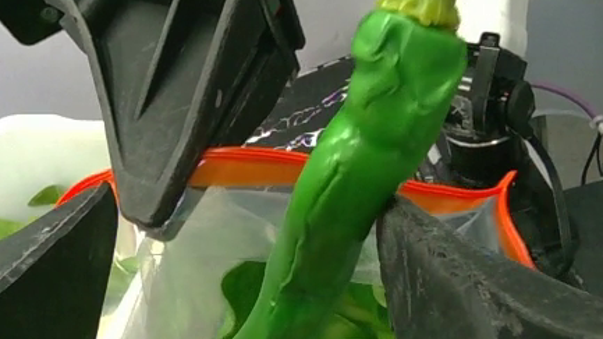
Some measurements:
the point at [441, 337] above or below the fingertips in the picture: Below
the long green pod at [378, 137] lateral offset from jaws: Right: 2.9cm
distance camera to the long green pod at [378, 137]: 12.7cm
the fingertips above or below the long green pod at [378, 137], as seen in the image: Below
